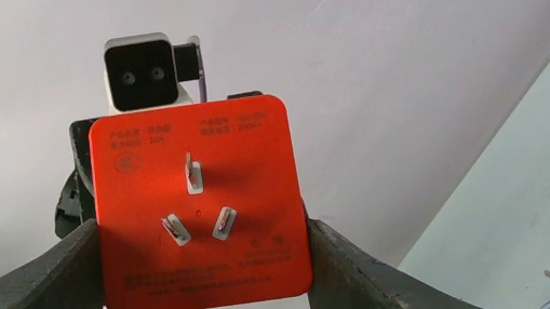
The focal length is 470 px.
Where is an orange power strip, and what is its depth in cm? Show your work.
Position in the image: (197, 191)
Opposite edges: (97, 220), (300, 192)
Span in pixels = √((300 − 97)² + (220 − 192)²) = 205 px
Physical span ≈ 5.8 cm
Distance from the camera = focal length × physical span / span in pixels = 470 × 5.8 / 205 = 13.3 cm
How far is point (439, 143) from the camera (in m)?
0.789
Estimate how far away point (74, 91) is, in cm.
73.8
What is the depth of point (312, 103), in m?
0.764
